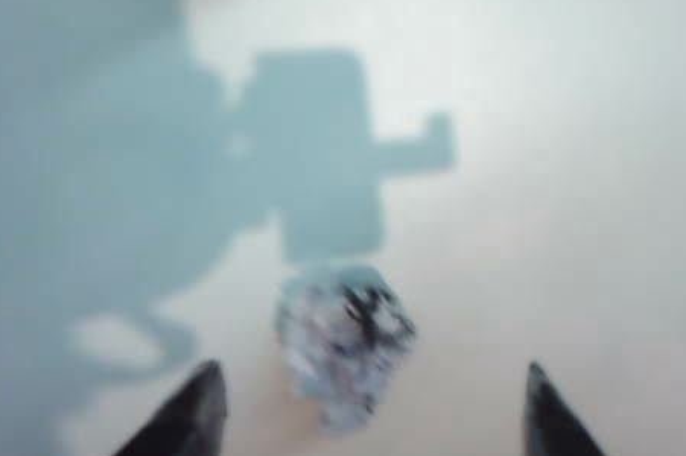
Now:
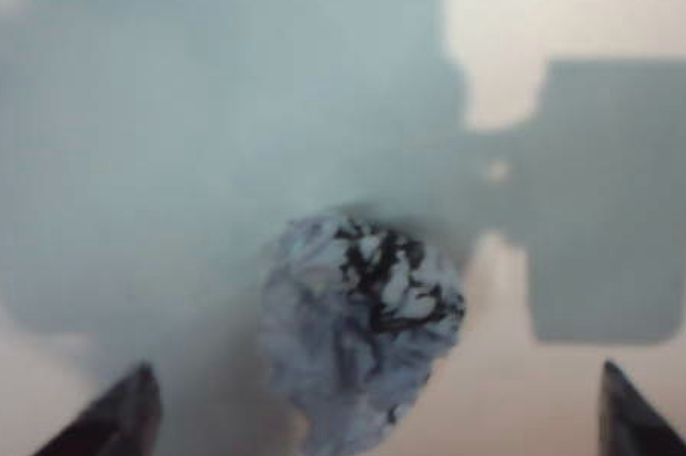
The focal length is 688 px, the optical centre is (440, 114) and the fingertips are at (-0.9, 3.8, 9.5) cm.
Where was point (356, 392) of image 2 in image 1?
[350, 393]
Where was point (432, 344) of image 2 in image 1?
[400, 354]
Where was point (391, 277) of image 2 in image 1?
[379, 309]
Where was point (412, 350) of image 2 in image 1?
[385, 360]
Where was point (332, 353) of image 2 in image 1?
[335, 368]
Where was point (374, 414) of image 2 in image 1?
[362, 407]
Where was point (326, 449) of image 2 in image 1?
[333, 433]
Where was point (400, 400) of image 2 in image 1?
[378, 396]
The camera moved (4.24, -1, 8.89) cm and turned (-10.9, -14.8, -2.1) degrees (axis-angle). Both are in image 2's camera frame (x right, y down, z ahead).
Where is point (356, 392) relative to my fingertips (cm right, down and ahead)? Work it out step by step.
Match in image 1: (350, 393)
Lens distortion: small
With the camera's turn undone = (350, 393) rotated by (10.9, 14.8, 2.1) degrees = (522, 249)
Parallax in x = 522 - 356 = 166 px
Pixels from centre = 522 - 440 = 82 px
Depth = (focal length * move right - pixels from centre * move ahead) / parallax = (688 * 4.24 - 82 * 8.89) / 166 = (2917.12 - 728.98) / 166 = 2188.14 / 166 = 13.2 cm
Right of the camera = (x - centre x) * depth / focal length = (356 - 440) * 13.2 / 688 = -1.6 cm
Down from the camera = (y - centre y) * depth / focal length = (392 - 114) * 13.2 / 688 = 5.3 cm
From the fingertips = (right, down, depth) - fingertips = (-1.6, 5.3, 13.2) - (-0.9, 3.8, 9.5) = (-0.7, 1.5, 3.7) cm
If I closed now, would that point be between the fingertips? no
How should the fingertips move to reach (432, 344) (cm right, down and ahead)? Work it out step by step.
Match in image 1: (400, 354)
Lens distortion: small
With the camera's turn undone = (400, 354) rotated by (10.9, 14.8, 2.1) degrees = (572, 219)
Parallax in x = 572 - 432 = 140 px
Pixels from centre = 572 - 440 = 132 px
Depth = (focal length * move right - pixels from centre * move ahead) / parallax = (688 * 4.24 - 132 * 8.89) / 140 = (2917.12 - 1173.48) / 140 = 1743.64 / 140 = 12.5 cm
Right of the camera = (x - centre x) * depth / focal length = (432 - 440) * 12.5 / 688 = -0.1 cm
Down from the camera = (y - centre y) * depth / focal length = (344 - 114) * 12.5 / 688 = 4.2 cm
From the fingertips = (right, down, depth) - fingertips = (-0.1, 4.2, 12.5) - (-0.9, 3.8, 9.5) = (0.8, 0.4, 3.0) cm
If I closed now, would that point be between the fingertips? no
